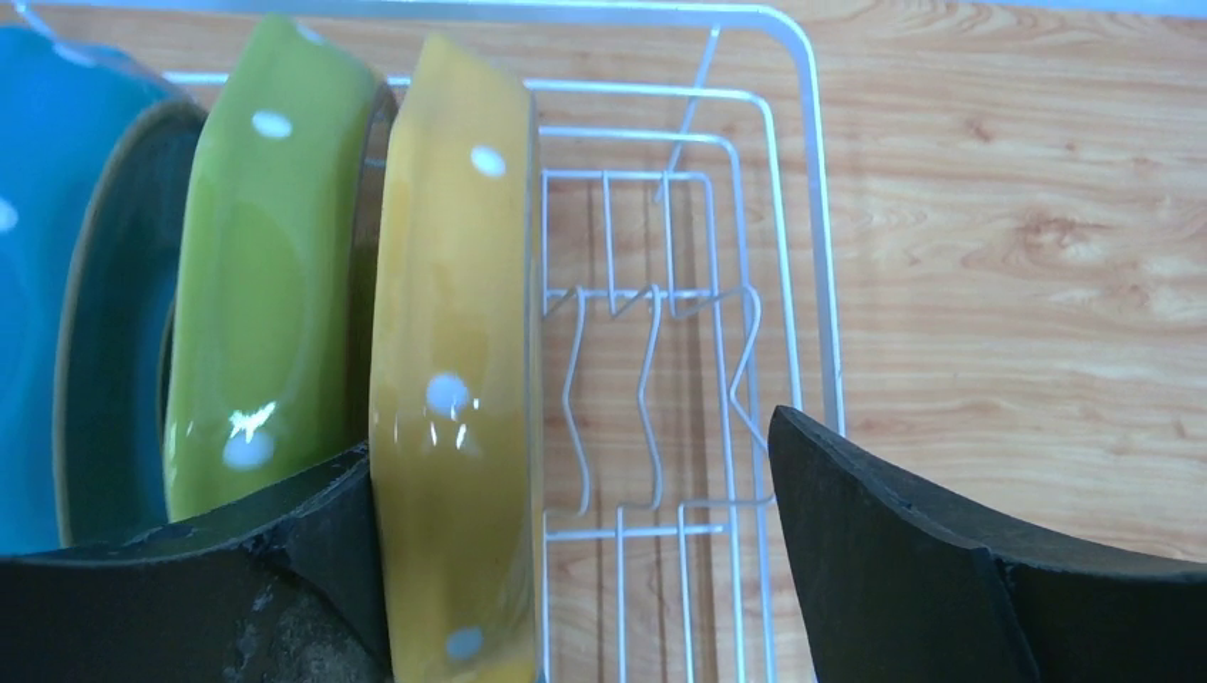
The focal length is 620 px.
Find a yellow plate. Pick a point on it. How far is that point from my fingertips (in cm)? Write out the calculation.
Where the fingertips would meet: pixel (609, 420), depth ≈ 14.9 cm
Yellow plate: pixel (454, 380), depth ≈ 10.3 cm
Forward = object depth - fingertip depth = 10.3 - 14.9 = -4.6 cm
Right of the fingertips ≈ -2.5 cm
Down from the fingertips ≈ -1.2 cm
Total distance = sqrt(forward^2 + right^2 + down^2) = sqrt((-4.6)^2 + (-2.5)^2 + (-1.2)^2) = 5.4 cm
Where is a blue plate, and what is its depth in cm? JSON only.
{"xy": [77, 91], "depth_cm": 13.5}
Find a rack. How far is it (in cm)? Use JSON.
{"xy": [622, 522], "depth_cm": 29.2}
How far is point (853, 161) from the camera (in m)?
0.343
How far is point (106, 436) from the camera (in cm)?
12.9
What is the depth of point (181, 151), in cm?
16.8
